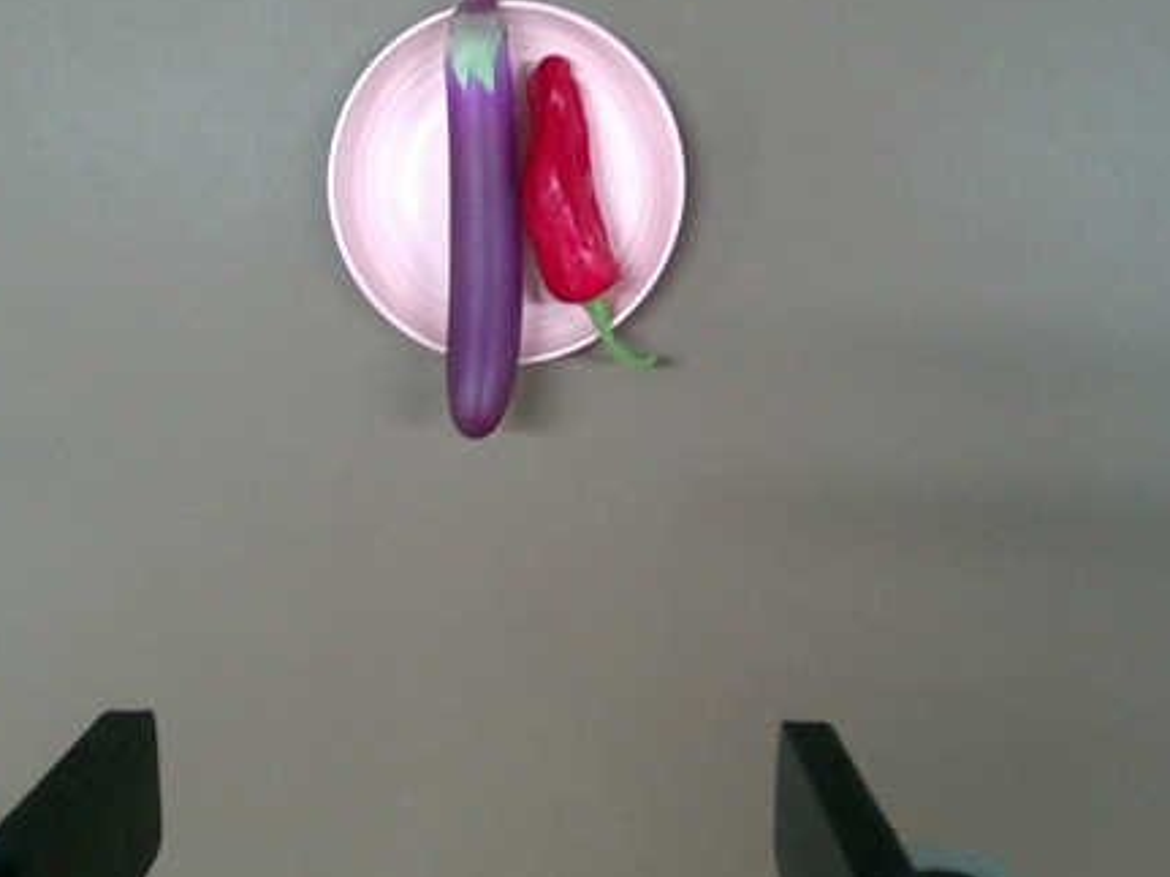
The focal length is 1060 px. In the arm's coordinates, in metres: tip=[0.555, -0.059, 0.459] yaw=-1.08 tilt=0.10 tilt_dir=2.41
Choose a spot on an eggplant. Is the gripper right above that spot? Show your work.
Eggplant: pixel (484, 224)
Going straight down, the gripper lands at: (589, 394)
Error right in the picture ≈ -0.051 m
Error up in the picture ≈ 0.098 m
Picture right, in the arm's axes = (cos(yaw), sin(yaw)) = (cos(-1.08), sin(-1.08)) = (0.471, -0.882)
Picture up, in the arm's axes = (-sin(yaw), cos(yaw)) = (0.882, 0.471)
Move = error right × picture right + error up × picture up = -0.051 × (0.471, -0.882) + 0.098 × (0.882, 0.471) = (0.062, 0.091) m
Goal = tip + move = (0.555, -0.059) + (0.062, 0.091) = (0.617, 0.032) m
Length of the move = √(0.062² + 0.091²) = 0.110 m
Lined up (within 0.02 m)? 0.110 ≥ 0.02, so no
